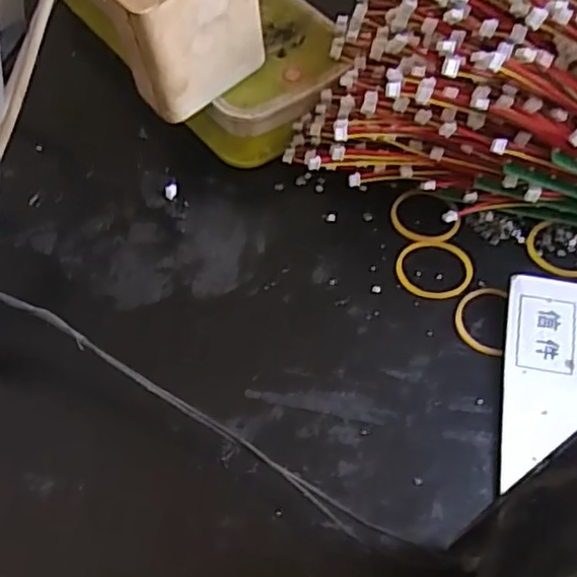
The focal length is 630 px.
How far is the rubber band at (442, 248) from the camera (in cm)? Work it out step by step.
Opposite edges: (394, 271), (474, 271)
True size ≈ 3.4 cm
Apparent size = 474 - 394 = 80 px
Distance = focal length * true size / apparent size = 630 * 3.4 / 80 = 26.8 cm
